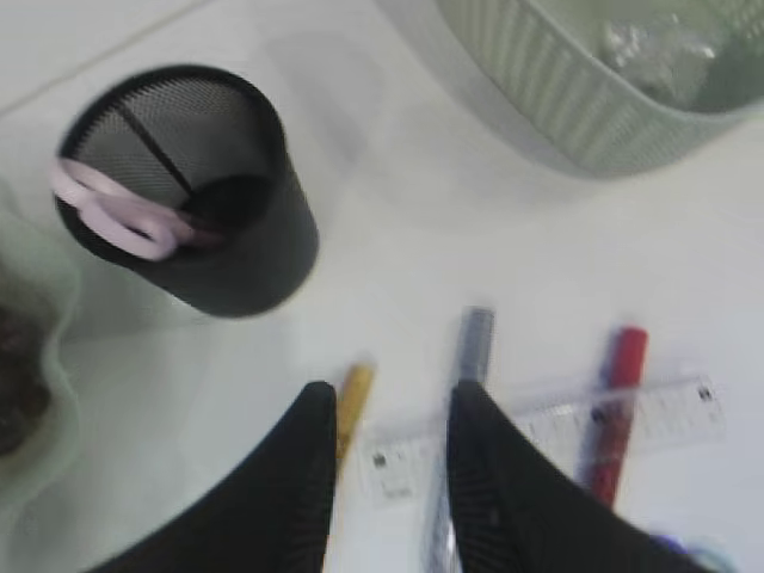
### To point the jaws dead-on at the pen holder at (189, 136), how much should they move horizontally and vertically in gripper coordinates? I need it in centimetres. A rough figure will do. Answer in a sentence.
The gripper should go 9 cm to the left and 3 cm up.

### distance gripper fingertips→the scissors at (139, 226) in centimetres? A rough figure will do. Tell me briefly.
approx 13 cm

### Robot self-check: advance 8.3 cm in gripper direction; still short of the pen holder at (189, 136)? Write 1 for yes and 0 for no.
1

